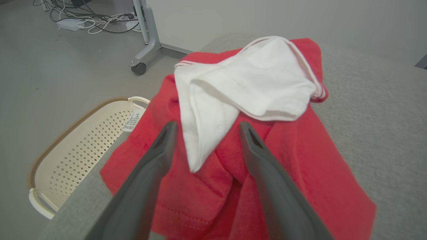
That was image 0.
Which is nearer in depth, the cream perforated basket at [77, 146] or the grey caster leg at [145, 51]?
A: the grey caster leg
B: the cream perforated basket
B: the cream perforated basket
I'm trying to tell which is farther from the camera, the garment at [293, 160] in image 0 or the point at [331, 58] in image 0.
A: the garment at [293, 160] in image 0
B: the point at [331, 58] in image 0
B: the point at [331, 58] in image 0
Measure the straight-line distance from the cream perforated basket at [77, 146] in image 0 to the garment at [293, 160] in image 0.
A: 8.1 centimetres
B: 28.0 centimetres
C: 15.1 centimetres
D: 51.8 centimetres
D: 51.8 centimetres
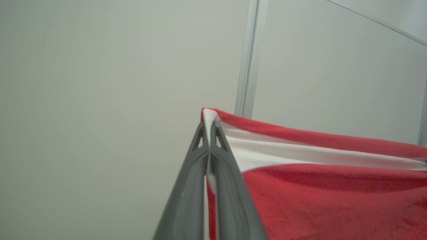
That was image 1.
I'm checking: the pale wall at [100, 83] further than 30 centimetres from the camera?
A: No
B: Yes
B: Yes
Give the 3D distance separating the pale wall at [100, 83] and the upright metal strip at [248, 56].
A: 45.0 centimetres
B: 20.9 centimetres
A: 45.0 centimetres
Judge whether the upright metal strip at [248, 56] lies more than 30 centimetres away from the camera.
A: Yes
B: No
A: Yes
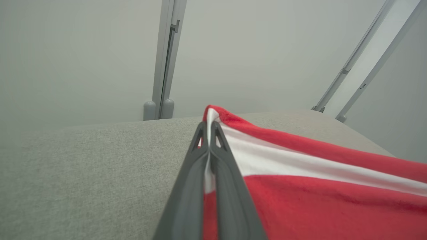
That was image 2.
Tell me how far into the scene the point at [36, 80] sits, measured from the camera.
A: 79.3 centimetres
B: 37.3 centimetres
B: 37.3 centimetres
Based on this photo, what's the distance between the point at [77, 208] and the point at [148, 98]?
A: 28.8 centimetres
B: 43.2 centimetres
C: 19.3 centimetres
B: 43.2 centimetres
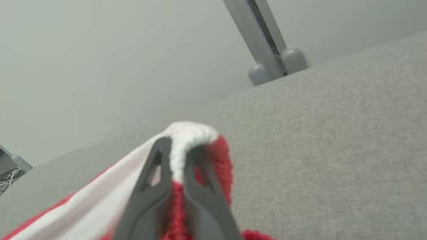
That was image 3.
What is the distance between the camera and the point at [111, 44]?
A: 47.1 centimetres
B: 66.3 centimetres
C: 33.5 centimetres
B: 66.3 centimetres
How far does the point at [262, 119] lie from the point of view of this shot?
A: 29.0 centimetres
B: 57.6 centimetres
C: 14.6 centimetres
A: 29.0 centimetres
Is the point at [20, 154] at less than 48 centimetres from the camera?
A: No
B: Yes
A: No
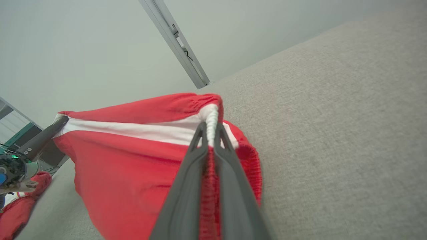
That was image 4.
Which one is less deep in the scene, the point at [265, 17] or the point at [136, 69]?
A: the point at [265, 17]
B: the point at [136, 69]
A: the point at [265, 17]
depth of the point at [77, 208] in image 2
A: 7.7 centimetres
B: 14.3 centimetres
B: 14.3 centimetres
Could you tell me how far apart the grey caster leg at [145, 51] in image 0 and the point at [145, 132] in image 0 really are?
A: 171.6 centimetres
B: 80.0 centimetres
B: 80.0 centimetres
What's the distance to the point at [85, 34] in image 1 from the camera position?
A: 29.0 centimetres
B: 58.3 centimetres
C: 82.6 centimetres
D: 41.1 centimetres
D: 41.1 centimetres
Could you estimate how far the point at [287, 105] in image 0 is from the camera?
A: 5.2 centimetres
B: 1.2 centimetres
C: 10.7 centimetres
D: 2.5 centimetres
C: 10.7 centimetres
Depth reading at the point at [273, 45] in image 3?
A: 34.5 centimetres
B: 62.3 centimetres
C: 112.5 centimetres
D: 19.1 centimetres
B: 62.3 centimetres
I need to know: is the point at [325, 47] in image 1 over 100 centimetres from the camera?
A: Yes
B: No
B: No
